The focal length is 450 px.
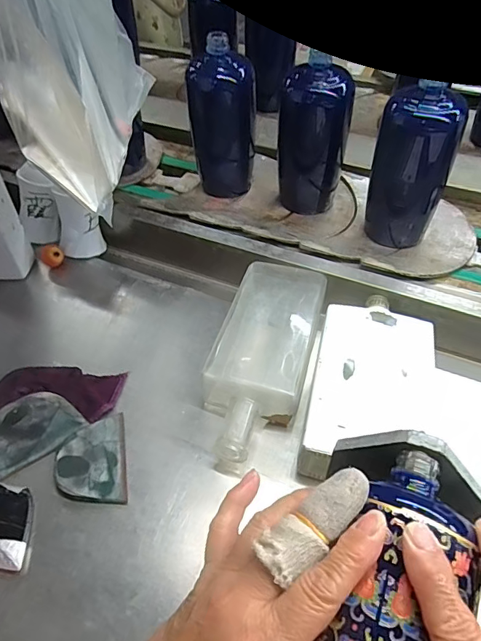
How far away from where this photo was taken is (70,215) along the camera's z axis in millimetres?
577

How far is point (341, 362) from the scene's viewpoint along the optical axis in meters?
0.415

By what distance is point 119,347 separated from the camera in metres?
0.495

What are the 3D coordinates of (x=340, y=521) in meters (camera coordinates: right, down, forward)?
(0.049, 0.099, 0.225)

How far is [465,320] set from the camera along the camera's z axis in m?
0.472

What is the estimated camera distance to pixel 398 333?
0.441 meters

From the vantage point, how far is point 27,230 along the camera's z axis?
23.07 inches

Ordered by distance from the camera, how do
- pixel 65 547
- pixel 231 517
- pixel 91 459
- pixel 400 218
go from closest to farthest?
1. pixel 231 517
2. pixel 65 547
3. pixel 91 459
4. pixel 400 218

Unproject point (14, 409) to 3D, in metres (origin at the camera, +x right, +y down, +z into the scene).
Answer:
(-0.202, 0.079, 0.405)

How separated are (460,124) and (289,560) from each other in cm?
44.0

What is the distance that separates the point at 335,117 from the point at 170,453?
0.406 m

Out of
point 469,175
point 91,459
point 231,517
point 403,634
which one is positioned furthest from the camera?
point 469,175

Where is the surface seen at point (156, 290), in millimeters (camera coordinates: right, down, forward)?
(-103, -37, 557)

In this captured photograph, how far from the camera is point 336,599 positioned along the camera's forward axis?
0.203 meters

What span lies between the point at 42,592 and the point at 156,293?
32.2cm

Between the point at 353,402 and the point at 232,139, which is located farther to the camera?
the point at 232,139

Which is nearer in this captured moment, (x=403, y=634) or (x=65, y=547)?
(x=403, y=634)

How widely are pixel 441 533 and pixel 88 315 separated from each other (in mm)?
423

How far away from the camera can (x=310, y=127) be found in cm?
52.7

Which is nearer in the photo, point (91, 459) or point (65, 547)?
point (65, 547)

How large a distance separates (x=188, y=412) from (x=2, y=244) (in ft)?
0.970

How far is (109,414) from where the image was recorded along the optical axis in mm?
429

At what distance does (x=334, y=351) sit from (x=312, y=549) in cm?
22.7
